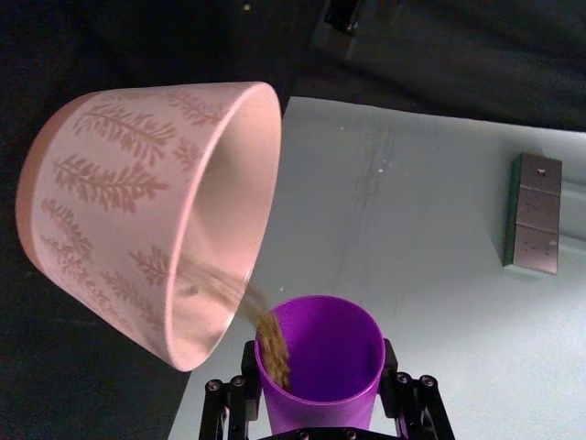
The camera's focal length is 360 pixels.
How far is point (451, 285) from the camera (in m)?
0.737
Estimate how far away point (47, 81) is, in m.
0.136
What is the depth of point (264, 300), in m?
0.741
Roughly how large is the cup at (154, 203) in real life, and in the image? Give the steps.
Real size ≈ 13.3 cm
Opposite edges: (26, 161), (261, 239)
Apparent size = √((261 − 26)² + (239 − 161)²) = 248 px
